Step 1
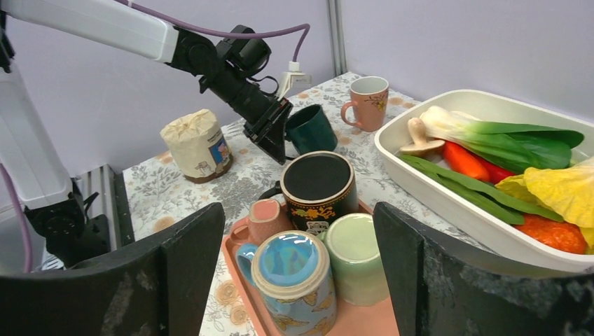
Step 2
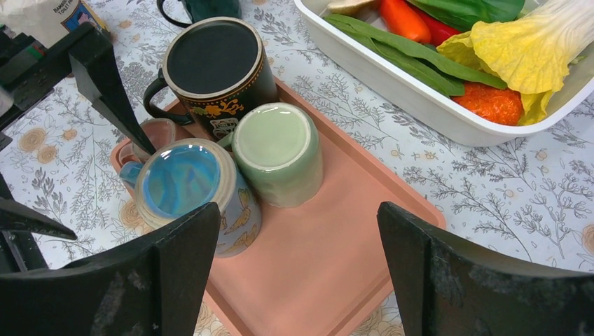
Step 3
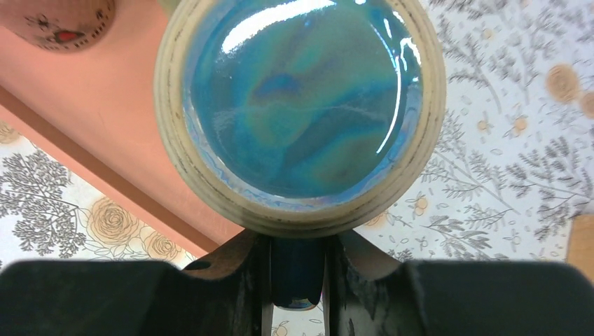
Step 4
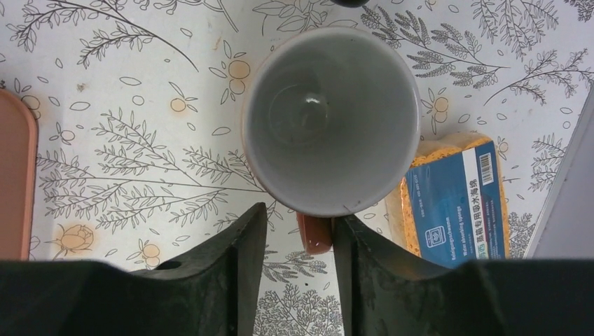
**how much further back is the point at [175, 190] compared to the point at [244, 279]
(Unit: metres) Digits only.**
0.10

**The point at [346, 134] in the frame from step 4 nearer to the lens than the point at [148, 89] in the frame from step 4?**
yep

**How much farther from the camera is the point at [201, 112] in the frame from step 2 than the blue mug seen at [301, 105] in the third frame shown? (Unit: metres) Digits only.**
0.21

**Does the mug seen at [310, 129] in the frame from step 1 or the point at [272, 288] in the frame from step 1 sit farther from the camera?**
mug seen at [310, 129] in the frame from step 1

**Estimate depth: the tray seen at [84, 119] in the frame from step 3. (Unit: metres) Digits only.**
0.22

